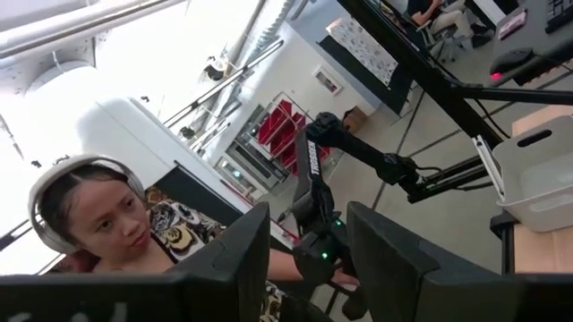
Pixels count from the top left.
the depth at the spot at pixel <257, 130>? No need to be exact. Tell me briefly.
The depth of the spot at pixel <257, 130> is 473 centimeters.
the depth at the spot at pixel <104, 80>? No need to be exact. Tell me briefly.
The depth of the spot at pixel <104, 80> is 258 centimeters.
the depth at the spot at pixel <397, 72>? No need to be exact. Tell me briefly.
The depth of the spot at pixel <397, 72> is 425 centimeters.
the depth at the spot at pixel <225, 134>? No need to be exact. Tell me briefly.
The depth of the spot at pixel <225, 134> is 476 centimeters.
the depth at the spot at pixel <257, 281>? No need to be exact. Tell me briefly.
The depth of the spot at pixel <257, 281> is 8 centimeters.
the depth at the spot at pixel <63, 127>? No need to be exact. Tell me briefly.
The depth of the spot at pixel <63, 127> is 238 centimeters.
